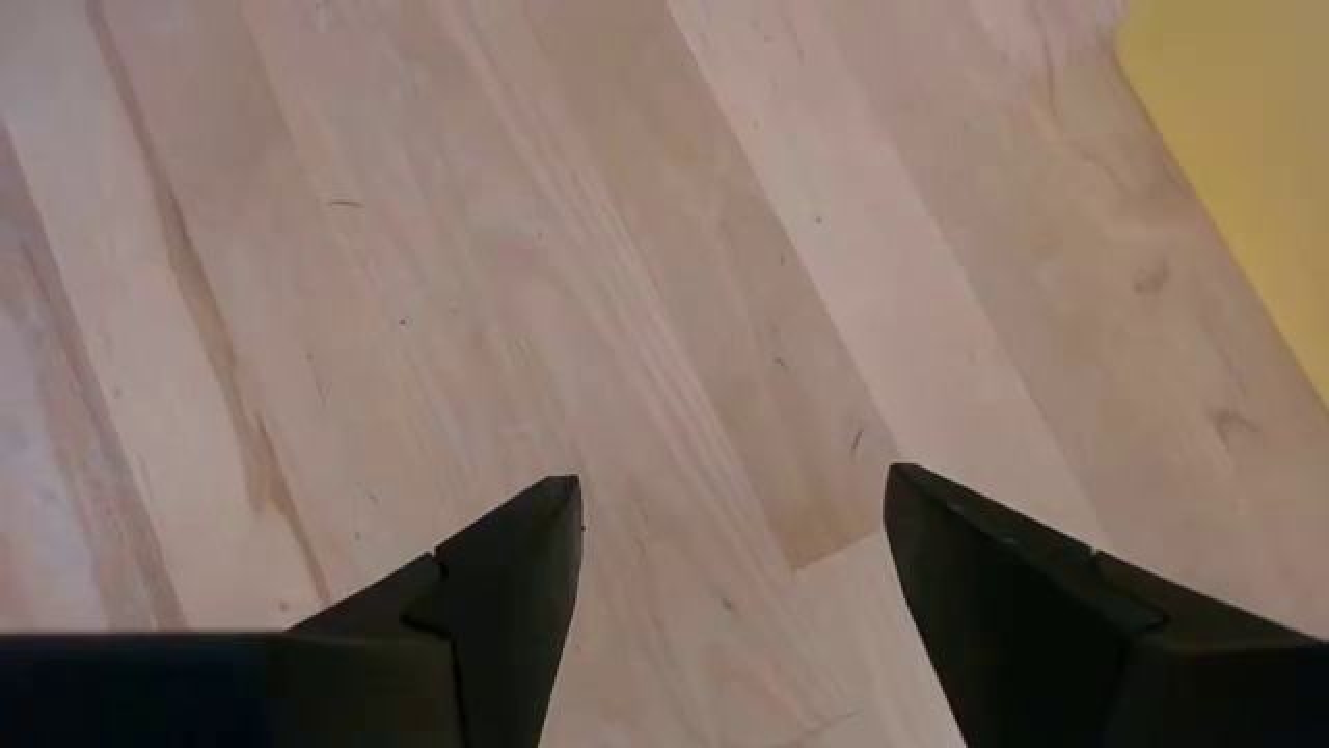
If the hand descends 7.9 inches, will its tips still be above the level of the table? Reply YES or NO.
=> NO
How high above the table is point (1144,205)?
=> 0.0 inches
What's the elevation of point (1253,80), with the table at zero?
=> 1.4 inches
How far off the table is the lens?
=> 8.7 inches
